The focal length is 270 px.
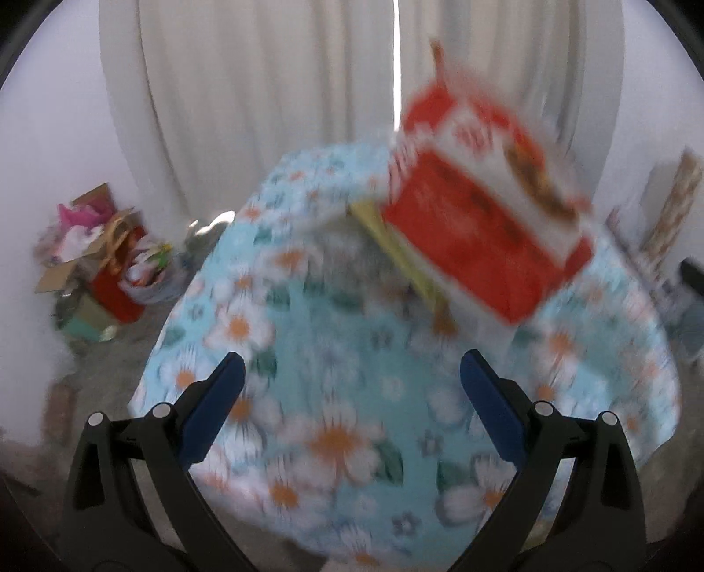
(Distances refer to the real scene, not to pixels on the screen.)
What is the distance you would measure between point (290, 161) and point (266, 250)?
287 mm

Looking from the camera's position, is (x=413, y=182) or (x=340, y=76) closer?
(x=413, y=182)

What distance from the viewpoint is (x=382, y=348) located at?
0.197m

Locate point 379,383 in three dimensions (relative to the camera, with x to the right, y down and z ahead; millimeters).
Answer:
(19, 70, 178)

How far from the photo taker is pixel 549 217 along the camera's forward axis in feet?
0.415

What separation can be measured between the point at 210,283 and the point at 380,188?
25.5 cm

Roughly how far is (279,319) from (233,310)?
0.155 ft

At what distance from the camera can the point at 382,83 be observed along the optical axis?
0.897 m

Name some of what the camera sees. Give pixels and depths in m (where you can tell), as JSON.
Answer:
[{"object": "flowered tablecloth", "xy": [334, 396], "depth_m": 0.175}, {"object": "yellow wrapper", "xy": [396, 251]}]

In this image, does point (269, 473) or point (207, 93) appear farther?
point (207, 93)

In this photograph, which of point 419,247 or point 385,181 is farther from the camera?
point 385,181

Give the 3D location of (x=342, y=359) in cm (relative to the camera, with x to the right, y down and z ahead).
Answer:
(-0.6, 5.6, 19.3)

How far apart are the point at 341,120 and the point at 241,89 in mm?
479

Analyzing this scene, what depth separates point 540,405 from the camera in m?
0.063

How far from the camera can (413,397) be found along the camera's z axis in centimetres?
16.8

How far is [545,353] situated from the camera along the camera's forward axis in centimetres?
17.7

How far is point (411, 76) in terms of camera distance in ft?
2.840

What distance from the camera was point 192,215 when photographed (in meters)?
1.276
